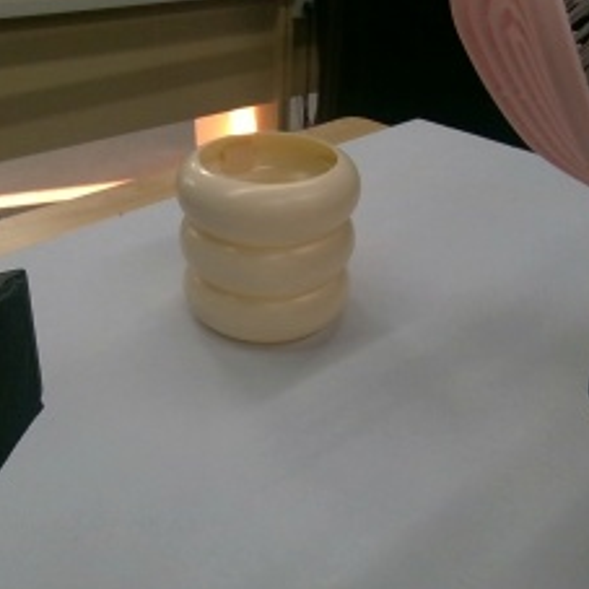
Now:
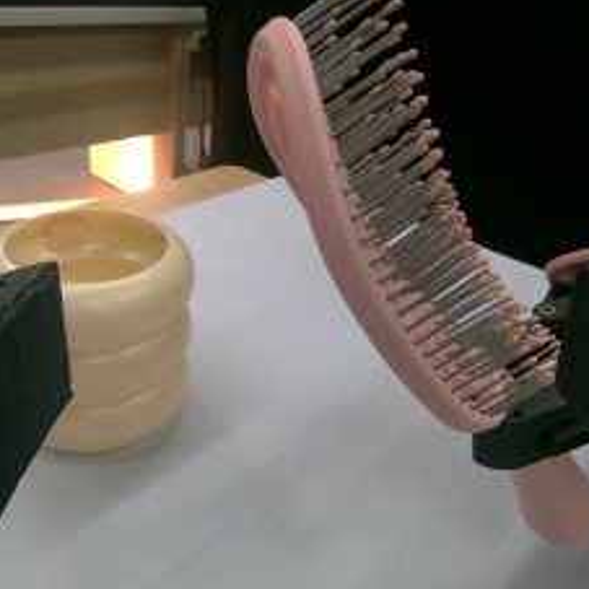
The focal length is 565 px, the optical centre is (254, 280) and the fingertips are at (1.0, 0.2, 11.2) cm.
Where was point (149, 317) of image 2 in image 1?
[319, 221]
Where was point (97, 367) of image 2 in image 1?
[271, 262]
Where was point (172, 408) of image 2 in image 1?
[334, 311]
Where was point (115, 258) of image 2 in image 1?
[283, 176]
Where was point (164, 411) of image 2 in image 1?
[327, 312]
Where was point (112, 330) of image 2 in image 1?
[288, 229]
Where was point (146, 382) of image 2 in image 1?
[315, 281]
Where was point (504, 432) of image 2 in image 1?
out of view
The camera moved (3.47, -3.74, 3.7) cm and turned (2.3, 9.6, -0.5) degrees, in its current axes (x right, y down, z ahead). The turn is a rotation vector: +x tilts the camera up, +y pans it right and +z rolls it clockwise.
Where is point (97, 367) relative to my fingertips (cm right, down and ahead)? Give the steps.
In image 1: (271, 262)
Lens distortion: small
With the camera's turn undone = (271, 262) rotated by (-2.3, -9.6, 0.5) degrees = (176, 284)
Parallax in y = 284 - 367 = -83 px
Pixels from centre = 284 - 280 = 4 px
Depth = (focal length * move down - pixels from centre * move ahead) / parallax = (565 * (-3.74) - 4 * 3.7) / (-83) = (-2113.1 - 14.8) / (-83) = -2127.9 / (-83) = 25.6 cm
Right of the camera = (x - centre x) * depth / focal length = (97 - 254) * 25.6 / 565 = -7.1 cm
Down from the camera = (y - centre y) * depth / focal length = (367 - 280) * 25.6 / 565 = 3.9 cm
Offset = (right, down, depth) - fingertips = (-7.1, 3.9, 25.6) - (1.0, 0.2, 11.2) = (-8.1, 3.7, 14.4) cm
Between the fingers? no
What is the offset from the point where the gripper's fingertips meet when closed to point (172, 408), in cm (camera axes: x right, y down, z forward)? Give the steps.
In image 1: (334, 311)
Lens distortion: small
With the camera's turn undone = (334, 311) rotated by (-2.3, -9.6, 0.5) degrees = (239, 334)
Parallax in y = 334 - 408 = -74 px
Pixels from centre = 334 - 280 = 54 px
Depth = (focal length * move down - pixels from centre * move ahead) / parallax = (565 * (-3.74) - 54 * 3.7) / (-74) = (-2113.1 - 199.8) / (-74) = -2312.9 / (-74) = 31.3 cm
Right of the camera = (x - centre x) * depth / focal length = (172 - 254) * 31.3 / 565 = -4.5 cm
Down from the camera = (y - centre y) * depth / focal length = (408 - 280) * 31.3 / 565 = 7.1 cm
Offset = (right, down, depth) - fingertips = (-4.5, 7.1, 31.3) - (1.0, 0.2, 11.2) = (-5.5, 6.9, 20.1) cm
Between the fingers? no
